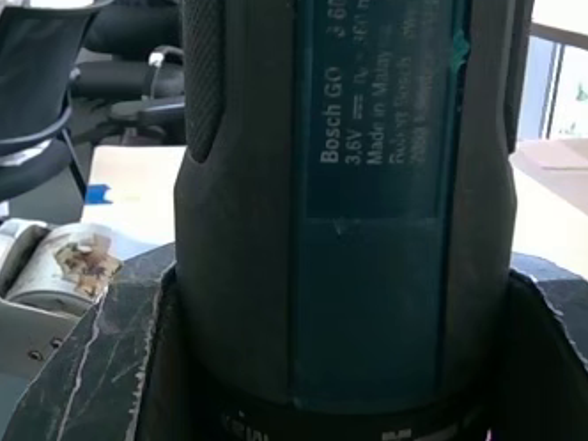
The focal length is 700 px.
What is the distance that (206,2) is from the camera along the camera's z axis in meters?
0.063

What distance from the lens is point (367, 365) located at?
2.78 inches

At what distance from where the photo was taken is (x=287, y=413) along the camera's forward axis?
0.073 m

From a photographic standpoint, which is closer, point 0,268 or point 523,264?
point 523,264

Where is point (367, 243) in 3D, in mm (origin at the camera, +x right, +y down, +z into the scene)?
(7, 2, 66)

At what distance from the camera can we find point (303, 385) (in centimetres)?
7.1

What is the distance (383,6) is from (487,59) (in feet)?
0.037

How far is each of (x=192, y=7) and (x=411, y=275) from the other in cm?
3.3

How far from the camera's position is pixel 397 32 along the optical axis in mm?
60

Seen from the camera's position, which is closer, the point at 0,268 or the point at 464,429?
the point at 464,429

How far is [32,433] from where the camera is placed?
62 millimetres

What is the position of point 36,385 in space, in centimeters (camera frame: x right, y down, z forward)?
(-2.4, 1.5, 6.6)

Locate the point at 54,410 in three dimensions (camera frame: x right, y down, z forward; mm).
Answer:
(-21, 17, 63)

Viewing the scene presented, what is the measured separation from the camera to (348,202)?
2.54 inches

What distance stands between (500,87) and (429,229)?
0.048 feet

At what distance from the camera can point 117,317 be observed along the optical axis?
0.240 feet

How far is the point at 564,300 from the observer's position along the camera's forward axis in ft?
0.241

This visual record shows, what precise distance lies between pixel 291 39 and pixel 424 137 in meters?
0.015
